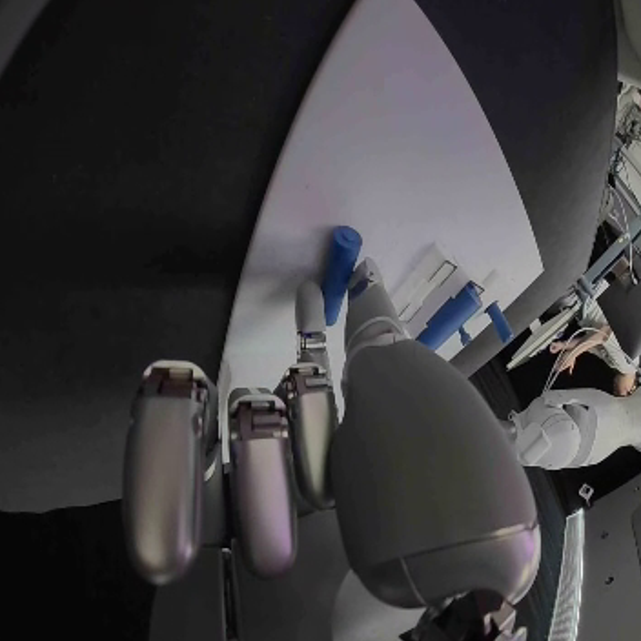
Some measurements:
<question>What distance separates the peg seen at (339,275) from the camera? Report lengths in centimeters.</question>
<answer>12.4cm</answer>
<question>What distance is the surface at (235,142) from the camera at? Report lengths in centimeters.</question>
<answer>8.0cm</answer>
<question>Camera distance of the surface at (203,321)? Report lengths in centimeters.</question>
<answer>13.3cm</answer>
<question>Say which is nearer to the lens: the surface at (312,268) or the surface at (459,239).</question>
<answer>The surface at (312,268)</answer>
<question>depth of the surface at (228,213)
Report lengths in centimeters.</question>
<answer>9.9cm</answer>
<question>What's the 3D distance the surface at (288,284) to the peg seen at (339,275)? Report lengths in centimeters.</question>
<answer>2.8cm</answer>
